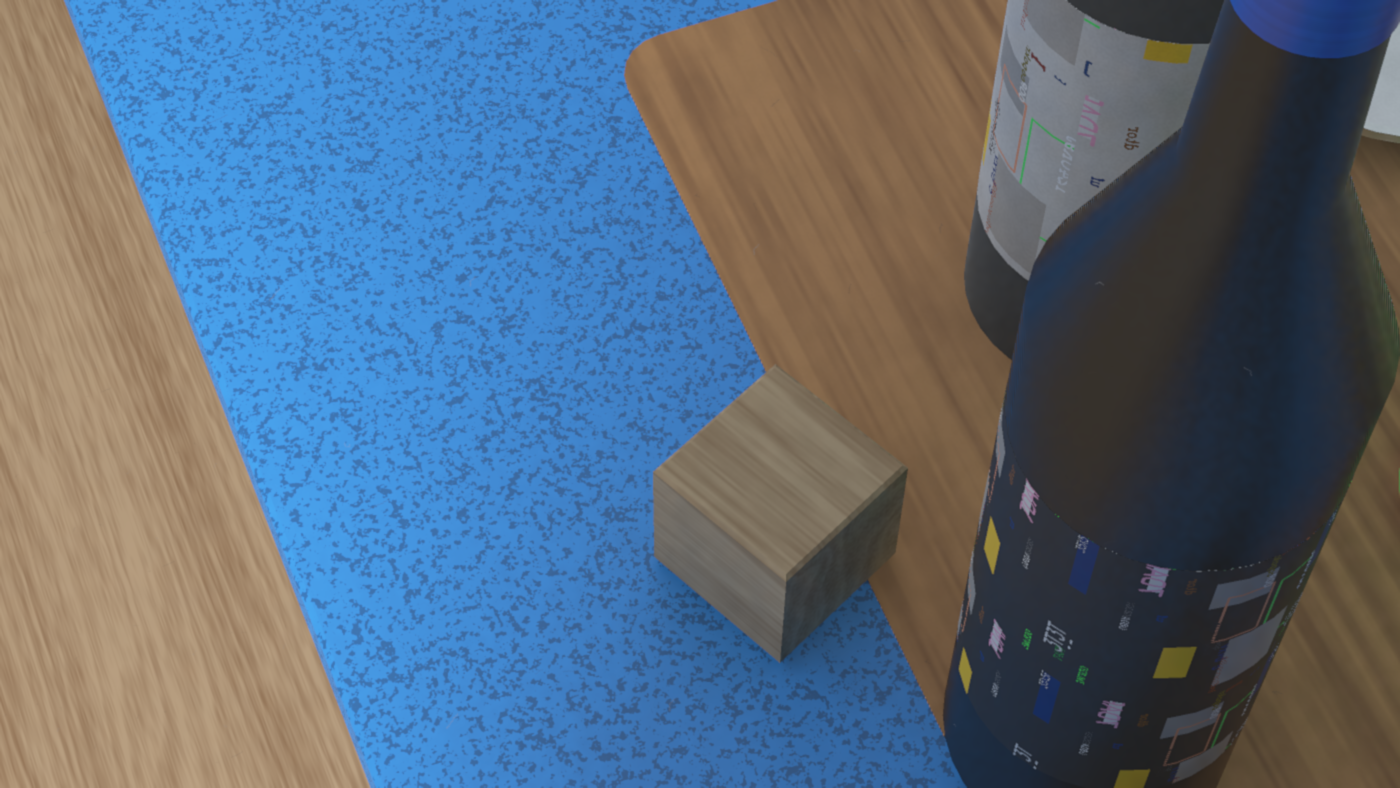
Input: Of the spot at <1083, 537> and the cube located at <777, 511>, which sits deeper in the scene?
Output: The cube located at <777, 511>
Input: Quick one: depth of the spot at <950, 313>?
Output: 730 mm
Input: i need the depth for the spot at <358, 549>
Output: 685 mm
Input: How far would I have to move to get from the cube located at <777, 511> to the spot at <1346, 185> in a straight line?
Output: 219 mm
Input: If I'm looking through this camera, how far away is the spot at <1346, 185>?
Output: 454 mm
